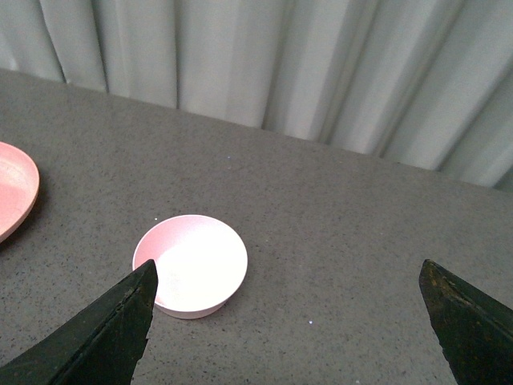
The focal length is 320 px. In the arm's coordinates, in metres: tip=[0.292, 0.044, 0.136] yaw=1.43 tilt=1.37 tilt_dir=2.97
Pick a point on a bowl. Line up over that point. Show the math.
Bowl: pixel (198, 253)
Going straight down, the gripper lands: below the picture
Offset right in the picture ≈ -0.046 m
Offset up in the picture ≈ 0.191 m
Picture right, in the arm's axes = (cos(yaw), sin(yaw)) = (cos(1.43), sin(1.43)) = (0.140, 0.990)
Picture up, in the arm's axes = (-sin(yaw), cos(yaw)) = (-0.990, 0.140)
Move = offset right × picture right + offset up × picture up = -0.046 × (0.140, 0.990) + 0.191 × (-0.990, 0.140) = (-0.196, -0.019) m
Goal = tip + move = (0.292, 0.044) + (-0.196, -0.019) = (0.096, 0.025) m
Length of the move = √((-0.196)² + (-0.019)²) = 0.197 m
Lined up to begin with (within 0.02 m)? 0.197 ≥ 0.02, so no
